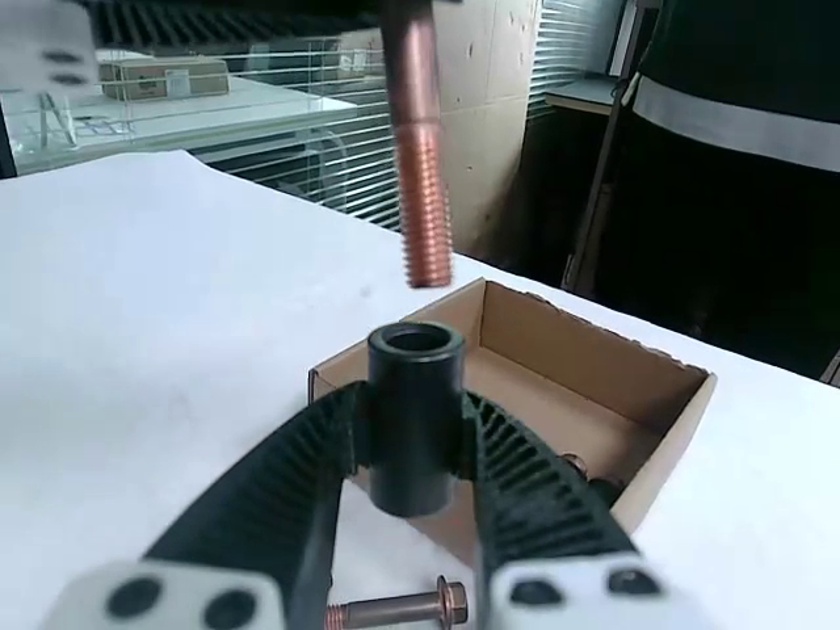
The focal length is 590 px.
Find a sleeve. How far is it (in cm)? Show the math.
Location: (416, 414)
Edges: (416, 322), (416, 516)
Span in the image = 516 − 322 = 194 px
True span ≈ 4.3 cm
Depth = focal length × true span ÷ span in the image = 590 × 4.3 ÷ 194 = 13.1 cm
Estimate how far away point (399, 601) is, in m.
0.24
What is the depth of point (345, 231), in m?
0.57
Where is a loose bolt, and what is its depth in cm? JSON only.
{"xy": [395, 610], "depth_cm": 23.4}
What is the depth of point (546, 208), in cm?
162.1
